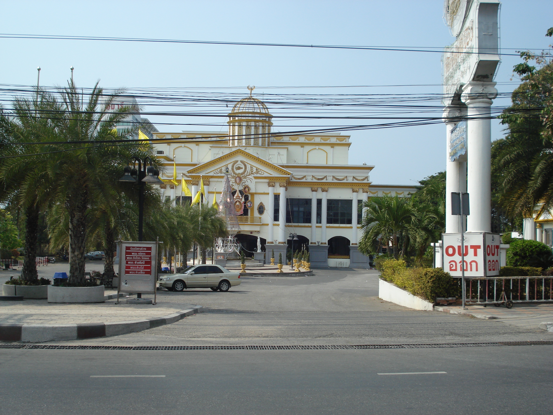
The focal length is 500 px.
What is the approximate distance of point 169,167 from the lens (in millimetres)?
64188

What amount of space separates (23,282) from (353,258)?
48.5 m

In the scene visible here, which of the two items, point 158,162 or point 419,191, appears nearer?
point 158,162

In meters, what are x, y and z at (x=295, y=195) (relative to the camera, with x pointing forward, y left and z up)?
(62.31, -2.34, 1.53)

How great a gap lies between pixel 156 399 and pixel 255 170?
54910mm

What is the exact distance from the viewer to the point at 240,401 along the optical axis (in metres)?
5.48

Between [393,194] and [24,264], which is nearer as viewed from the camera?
[24,264]

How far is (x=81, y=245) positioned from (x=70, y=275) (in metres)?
0.97

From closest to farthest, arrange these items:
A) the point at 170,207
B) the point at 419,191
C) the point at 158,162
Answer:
the point at 158,162
the point at 170,207
the point at 419,191

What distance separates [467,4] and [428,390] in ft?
47.8

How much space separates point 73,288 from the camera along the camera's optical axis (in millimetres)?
14344

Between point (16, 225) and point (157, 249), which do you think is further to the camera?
point (16, 225)

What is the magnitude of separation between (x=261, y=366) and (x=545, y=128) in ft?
43.2

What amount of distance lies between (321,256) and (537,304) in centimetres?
4639

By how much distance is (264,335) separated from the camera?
1030 centimetres

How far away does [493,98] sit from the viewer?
16.2 meters

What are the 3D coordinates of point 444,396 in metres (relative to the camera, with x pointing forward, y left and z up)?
(5.77, -1.96, -2.20)

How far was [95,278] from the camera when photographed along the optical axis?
22.9 metres

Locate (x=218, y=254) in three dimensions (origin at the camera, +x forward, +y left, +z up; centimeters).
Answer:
(5069, 594, -482)

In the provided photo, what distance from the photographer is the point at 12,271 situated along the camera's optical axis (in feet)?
131

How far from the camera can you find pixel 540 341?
9.56m

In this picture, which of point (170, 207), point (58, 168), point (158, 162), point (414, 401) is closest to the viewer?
point (414, 401)

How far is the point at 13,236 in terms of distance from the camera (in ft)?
148
